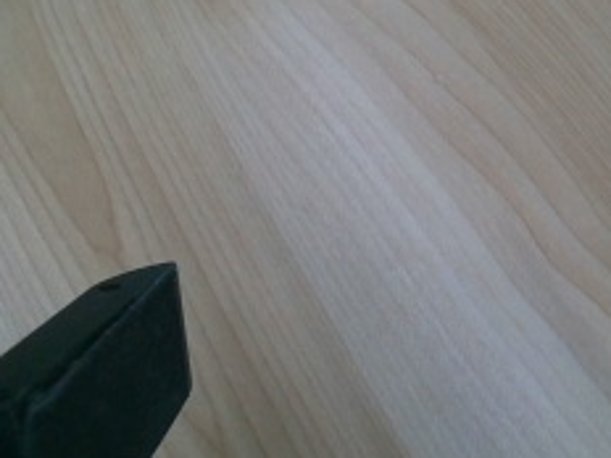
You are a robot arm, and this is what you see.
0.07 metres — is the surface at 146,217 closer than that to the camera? No.
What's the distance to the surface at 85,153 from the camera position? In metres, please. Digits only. 0.161
